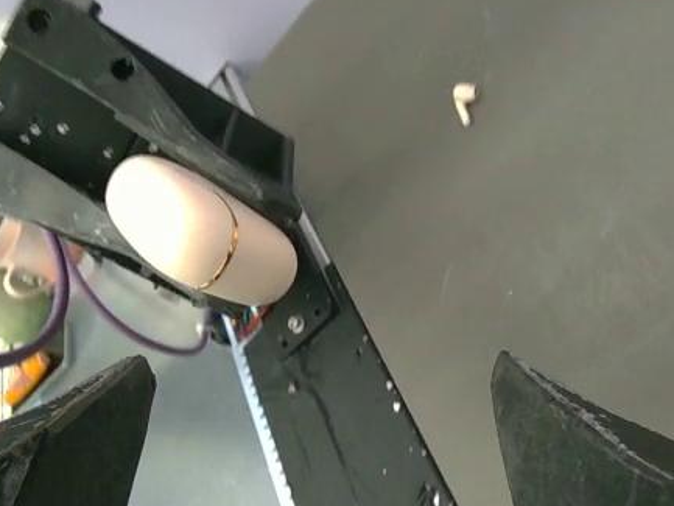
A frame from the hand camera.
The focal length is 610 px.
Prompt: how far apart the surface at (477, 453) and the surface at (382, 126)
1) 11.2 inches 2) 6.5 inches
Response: 1)

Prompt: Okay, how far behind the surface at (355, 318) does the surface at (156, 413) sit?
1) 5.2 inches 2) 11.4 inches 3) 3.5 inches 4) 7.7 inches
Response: 1)

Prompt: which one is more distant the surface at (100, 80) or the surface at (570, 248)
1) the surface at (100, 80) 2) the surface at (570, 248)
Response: 2)

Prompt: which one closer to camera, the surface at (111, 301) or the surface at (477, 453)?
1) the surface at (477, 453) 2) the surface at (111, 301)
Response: 1)

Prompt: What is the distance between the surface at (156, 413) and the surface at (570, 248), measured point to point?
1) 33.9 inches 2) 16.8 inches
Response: 2)

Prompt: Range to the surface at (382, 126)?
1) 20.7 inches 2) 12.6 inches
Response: 1)

